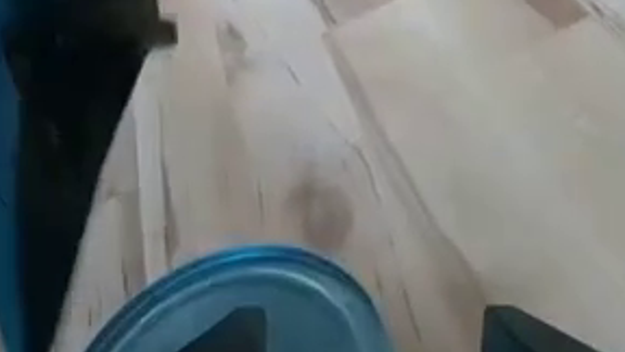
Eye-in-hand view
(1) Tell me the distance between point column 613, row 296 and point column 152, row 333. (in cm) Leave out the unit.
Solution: 11.6
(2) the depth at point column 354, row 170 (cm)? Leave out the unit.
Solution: 23.8
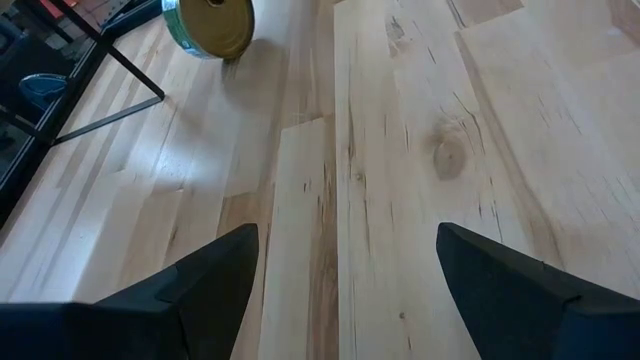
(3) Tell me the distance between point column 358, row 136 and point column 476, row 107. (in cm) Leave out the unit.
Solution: 7.1
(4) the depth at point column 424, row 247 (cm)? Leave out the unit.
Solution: 15.6
